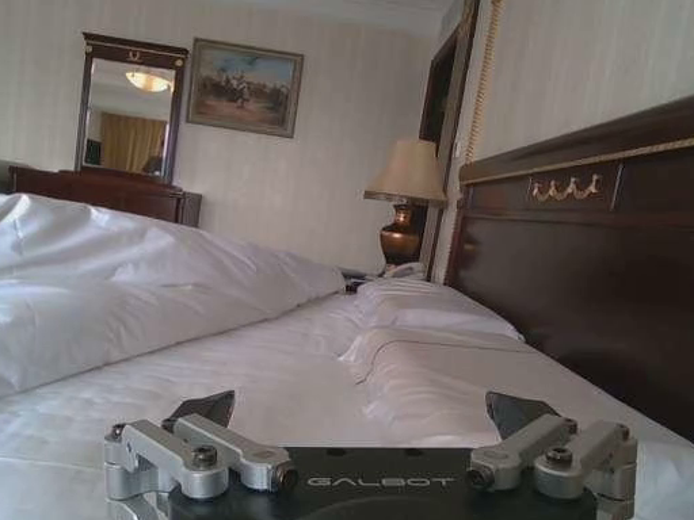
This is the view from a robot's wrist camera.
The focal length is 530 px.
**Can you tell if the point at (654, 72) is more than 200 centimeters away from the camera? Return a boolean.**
False

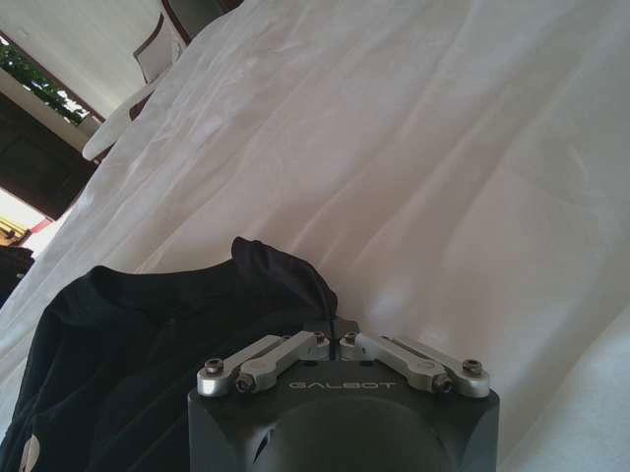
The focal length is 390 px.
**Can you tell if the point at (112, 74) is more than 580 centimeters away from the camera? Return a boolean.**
False

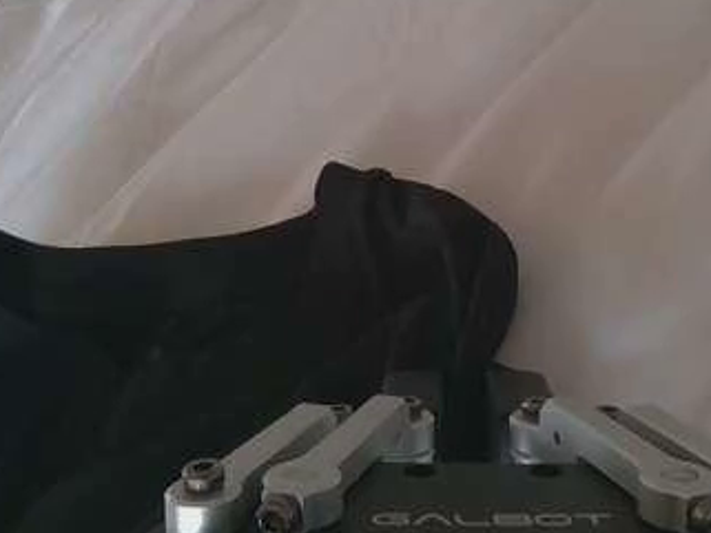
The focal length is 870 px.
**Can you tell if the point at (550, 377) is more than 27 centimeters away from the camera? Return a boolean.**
False

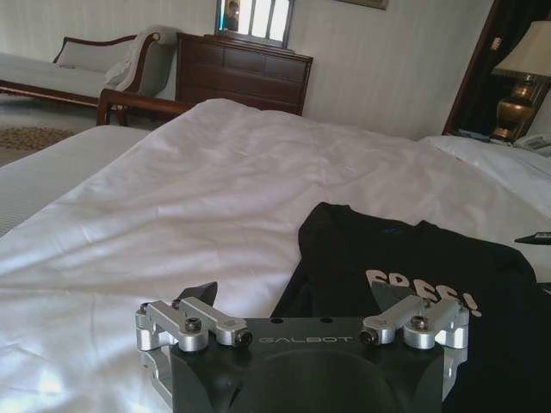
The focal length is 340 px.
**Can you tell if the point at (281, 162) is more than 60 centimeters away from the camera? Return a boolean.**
True

